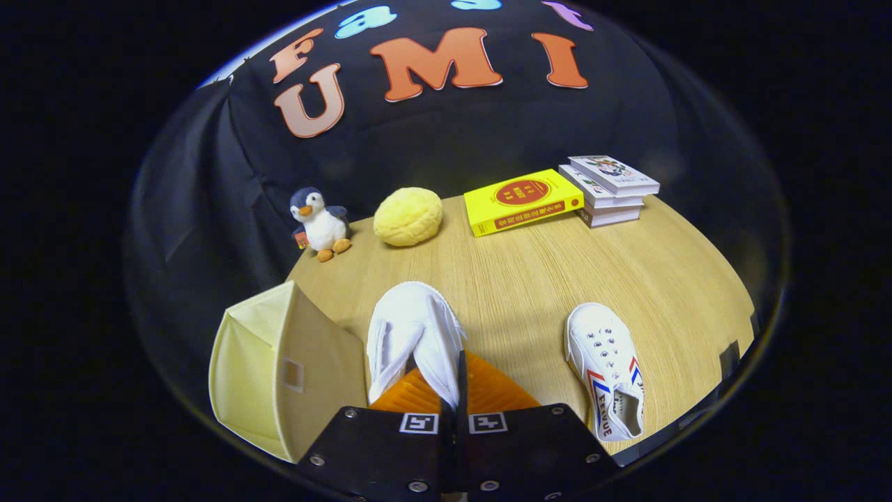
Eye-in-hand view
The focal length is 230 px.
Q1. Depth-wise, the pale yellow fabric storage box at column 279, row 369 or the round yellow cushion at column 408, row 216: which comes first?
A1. The pale yellow fabric storage box

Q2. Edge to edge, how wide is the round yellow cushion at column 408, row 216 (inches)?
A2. Roughly 6.1 in

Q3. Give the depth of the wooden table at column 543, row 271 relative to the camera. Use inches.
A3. Roughly 15.1 in

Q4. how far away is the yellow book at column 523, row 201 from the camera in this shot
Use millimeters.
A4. Roughly 476 mm

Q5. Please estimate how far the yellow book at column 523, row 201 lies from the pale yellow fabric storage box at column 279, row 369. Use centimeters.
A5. Roughly 53.0 cm

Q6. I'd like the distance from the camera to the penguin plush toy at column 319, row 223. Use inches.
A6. Roughly 21.1 in

